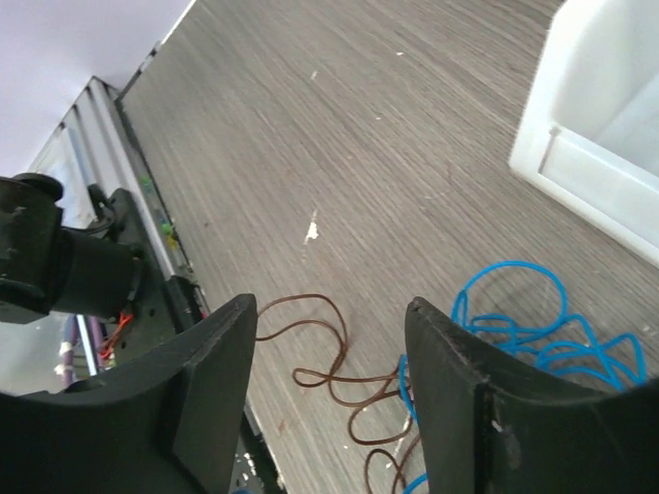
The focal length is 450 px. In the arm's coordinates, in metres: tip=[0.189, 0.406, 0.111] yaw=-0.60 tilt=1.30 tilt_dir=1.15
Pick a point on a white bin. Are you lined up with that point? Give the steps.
White bin: pixel (646, 144)
Going straight down, the gripper lands at: (432, 346)
Gap right in the image ≈ 0.109 m
Gap up in the image ≈ 0.077 m
Image right, in the arm's axes = (cos(yaw), sin(yaw)) = (cos(-0.60), sin(-0.60)) = (0.825, -0.565)
Image up, in the arm's axes = (-sin(yaw), cos(yaw)) = (0.565, 0.825)
Move = gap right * image right + gap up * image up = 0.109 * (0.825, -0.565) + 0.077 * (0.565, 0.825) = (0.133, 0.002) m
New position = tip + move = (0.189, 0.406) + (0.133, 0.002) = (0.322, 0.408) m
Length of the move = sqrt(0.133^2 + 0.002^2) = 0.133 m
Lined up (within 0.02 m)? 0.133 >= 0.02, so no
